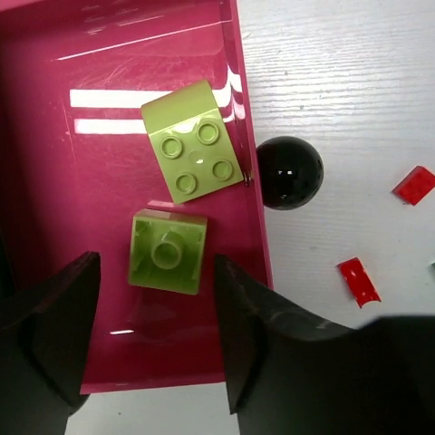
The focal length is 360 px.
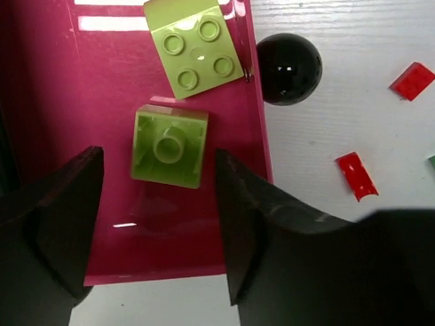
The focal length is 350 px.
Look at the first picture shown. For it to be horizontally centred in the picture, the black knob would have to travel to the left.
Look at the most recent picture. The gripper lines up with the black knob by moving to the right.
